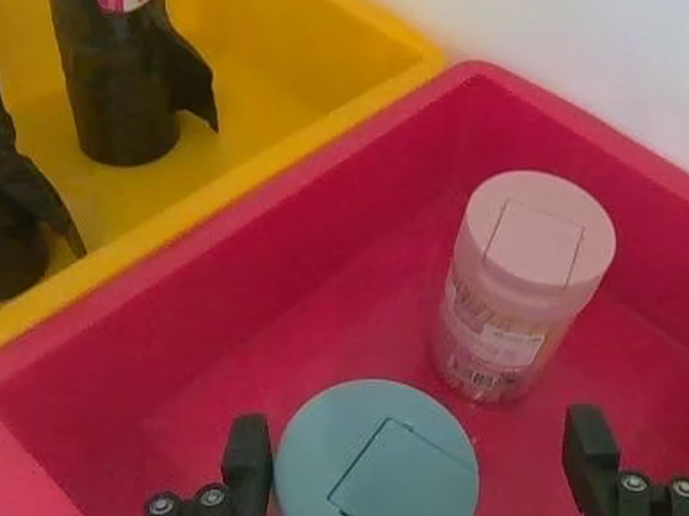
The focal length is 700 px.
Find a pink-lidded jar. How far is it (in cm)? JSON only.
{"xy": [534, 248], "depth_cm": 21.7}
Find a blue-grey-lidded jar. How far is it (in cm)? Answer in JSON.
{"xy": [376, 463], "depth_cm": 16.2}
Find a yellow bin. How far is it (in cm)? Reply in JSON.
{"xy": [308, 57], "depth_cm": 34.3}
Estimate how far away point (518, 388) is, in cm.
26.2
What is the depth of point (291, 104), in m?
0.363
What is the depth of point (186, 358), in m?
0.245
